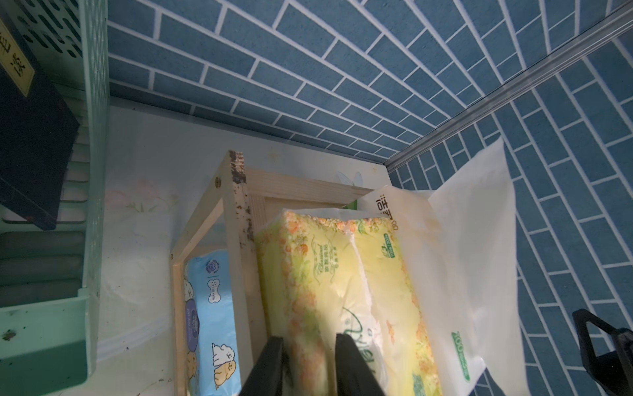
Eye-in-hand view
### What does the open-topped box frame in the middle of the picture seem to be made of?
Wood

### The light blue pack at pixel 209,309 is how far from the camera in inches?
9.1

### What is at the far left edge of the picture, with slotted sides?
A green plastic basket or crate

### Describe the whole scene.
A light wooden box with compartments sits on a white surface in a corner with blue brick-patterned walls. It holds a yellow floral package with a white flap or sheet sticking up beside it, and a blue item with dog and bone pictures. A green slotted plastic container with a dark item in it is on the left, and dark gripper tips show at the bottom.

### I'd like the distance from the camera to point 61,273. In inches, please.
8.9

